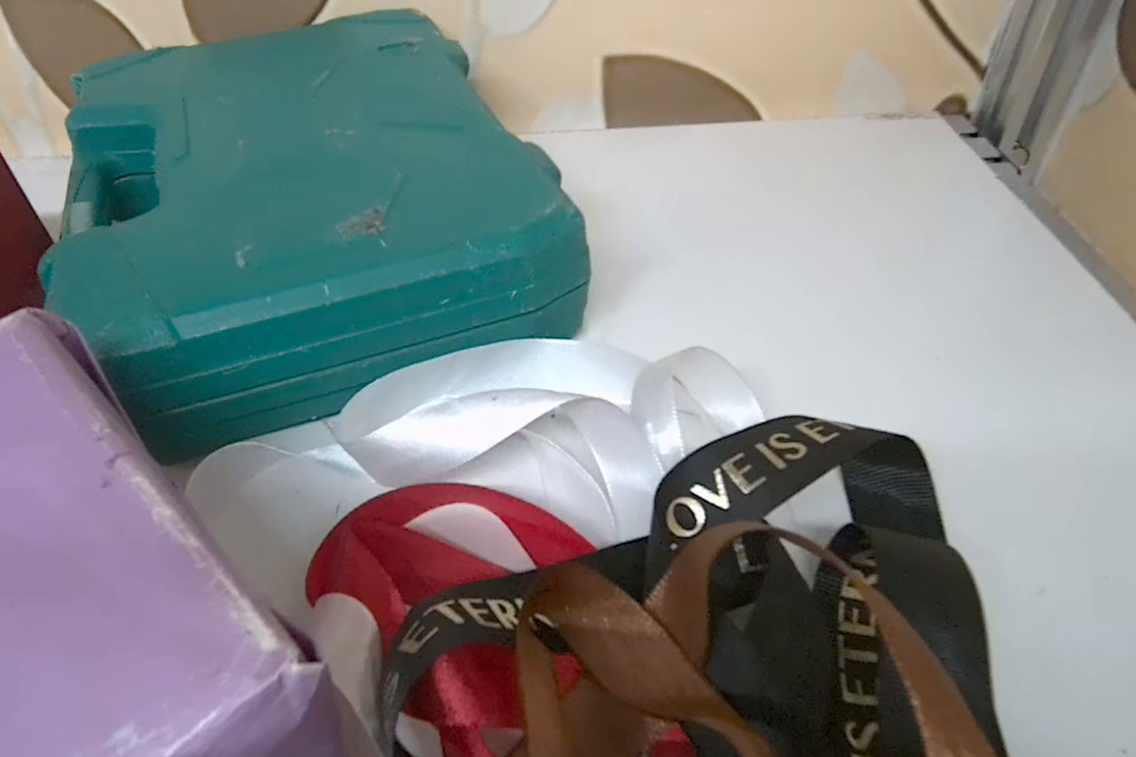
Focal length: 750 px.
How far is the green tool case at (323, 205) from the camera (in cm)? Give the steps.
Physical size ≈ 18.2 cm
Endpoints: (46, 291), (525, 143)
Apparent size = √((525 - 46)² + (291 - 143)²) = 501 px
Depth = focal length × physical size / apparent size = 750 × 18.2 / 501 = 27.2 cm
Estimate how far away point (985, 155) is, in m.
0.410
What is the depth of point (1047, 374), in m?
0.282
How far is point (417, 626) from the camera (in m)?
0.179
